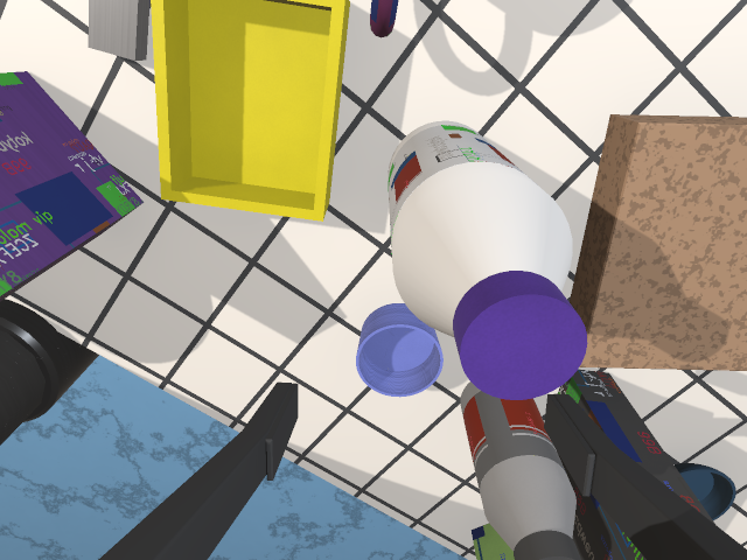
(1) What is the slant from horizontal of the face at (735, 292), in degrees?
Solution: 0°.
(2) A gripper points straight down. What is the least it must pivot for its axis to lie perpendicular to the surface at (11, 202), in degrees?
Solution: 90°.
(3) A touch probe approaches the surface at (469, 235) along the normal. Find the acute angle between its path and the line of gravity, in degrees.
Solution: 64°.
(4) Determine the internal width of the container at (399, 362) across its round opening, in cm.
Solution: 4.9 centimetres.
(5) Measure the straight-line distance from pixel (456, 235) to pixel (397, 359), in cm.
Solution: 18.9 centimetres.
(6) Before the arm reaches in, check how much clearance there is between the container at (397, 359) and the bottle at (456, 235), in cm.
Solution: 5.1 centimetres.
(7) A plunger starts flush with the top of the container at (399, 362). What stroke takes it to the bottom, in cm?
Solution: 2.2 centimetres.
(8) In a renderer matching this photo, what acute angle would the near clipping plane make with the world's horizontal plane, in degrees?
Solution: 26°.
